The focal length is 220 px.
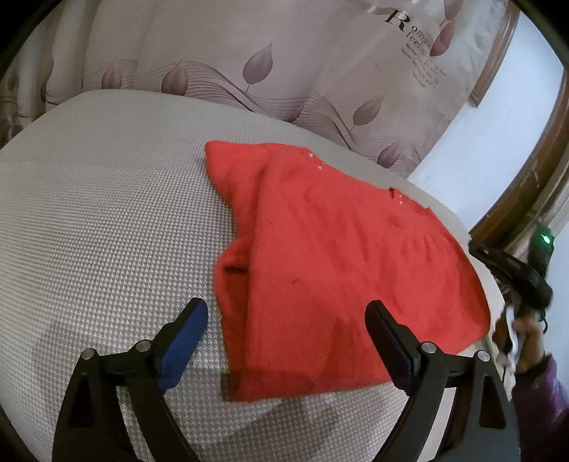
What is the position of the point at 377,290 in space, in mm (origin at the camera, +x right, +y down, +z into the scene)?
(76, 42, 165)

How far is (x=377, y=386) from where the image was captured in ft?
0.377

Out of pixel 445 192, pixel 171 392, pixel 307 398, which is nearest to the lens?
pixel 171 392

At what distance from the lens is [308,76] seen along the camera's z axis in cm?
32.6

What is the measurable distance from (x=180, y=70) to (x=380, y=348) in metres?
0.481

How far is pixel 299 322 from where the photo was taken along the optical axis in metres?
0.115

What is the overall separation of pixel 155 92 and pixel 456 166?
0.803 metres

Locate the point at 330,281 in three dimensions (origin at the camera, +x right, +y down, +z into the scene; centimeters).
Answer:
(3.0, 2.8, 14.2)

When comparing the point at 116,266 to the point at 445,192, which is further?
the point at 445,192

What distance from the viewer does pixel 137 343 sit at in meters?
0.064

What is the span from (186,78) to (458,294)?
574 mm

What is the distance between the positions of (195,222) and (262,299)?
0.260ft

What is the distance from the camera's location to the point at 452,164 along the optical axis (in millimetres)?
480

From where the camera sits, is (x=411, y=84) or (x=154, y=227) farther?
(x=411, y=84)

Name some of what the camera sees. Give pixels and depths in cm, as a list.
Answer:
- small red knitted garment [340,263]: 16.0 cm

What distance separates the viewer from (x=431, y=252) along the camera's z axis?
0.787ft

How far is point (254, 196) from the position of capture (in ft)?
0.516

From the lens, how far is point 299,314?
11.7cm
